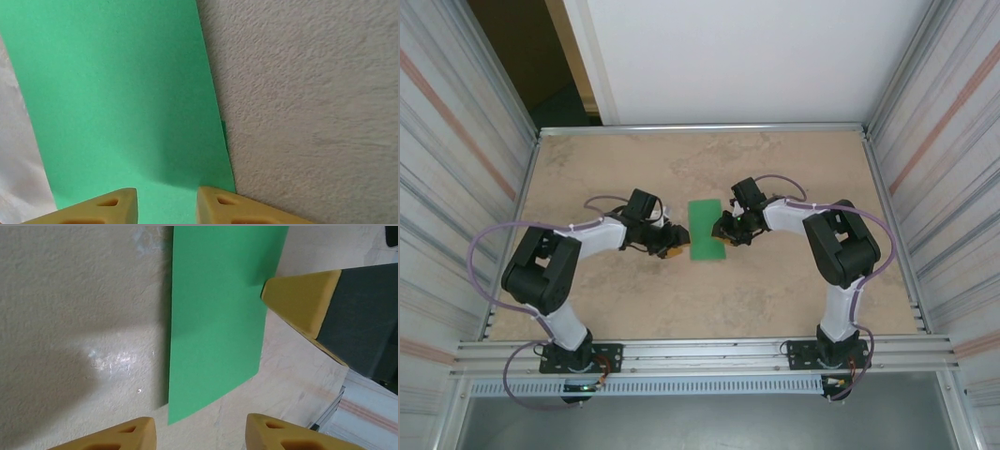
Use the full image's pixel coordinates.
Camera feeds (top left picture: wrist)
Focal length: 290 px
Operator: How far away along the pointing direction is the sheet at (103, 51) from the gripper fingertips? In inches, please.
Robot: 0.8 in.
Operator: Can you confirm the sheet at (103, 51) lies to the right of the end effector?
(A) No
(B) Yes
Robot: (A) No
